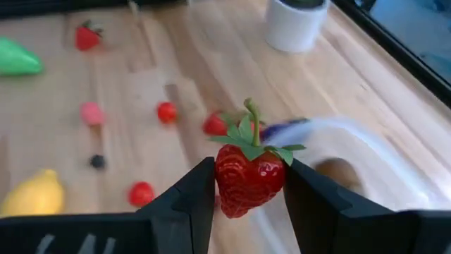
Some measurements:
> Comparing closeness to the camera, which of these claims is accurate: the small red strawberry at 87,34 is nearer or the yellow lemon is nearer?
The yellow lemon is nearer
> To blur out the yellow lemon for privacy, which half of the image can stay sharp, left or right?
Right
> Suppose a lens blur is added that grows stronger with distance from the camera. Which of the yellow lemon or the small red strawberry at 87,34 would be less blurred?
The yellow lemon
